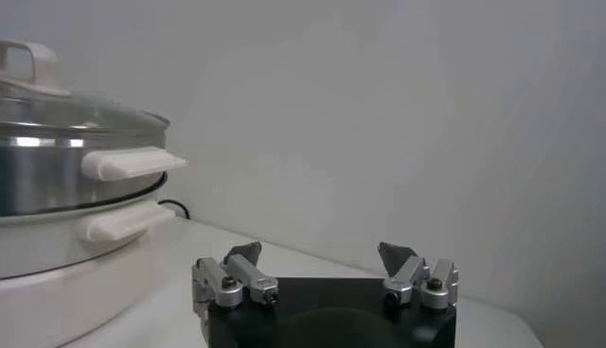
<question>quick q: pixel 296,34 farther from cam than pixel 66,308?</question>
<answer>yes</answer>
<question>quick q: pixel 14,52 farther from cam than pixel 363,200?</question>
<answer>yes</answer>
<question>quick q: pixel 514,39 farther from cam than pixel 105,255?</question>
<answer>yes</answer>
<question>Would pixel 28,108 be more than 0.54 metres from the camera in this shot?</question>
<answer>no</answer>
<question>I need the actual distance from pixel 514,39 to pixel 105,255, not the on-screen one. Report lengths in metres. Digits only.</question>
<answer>0.590</answer>
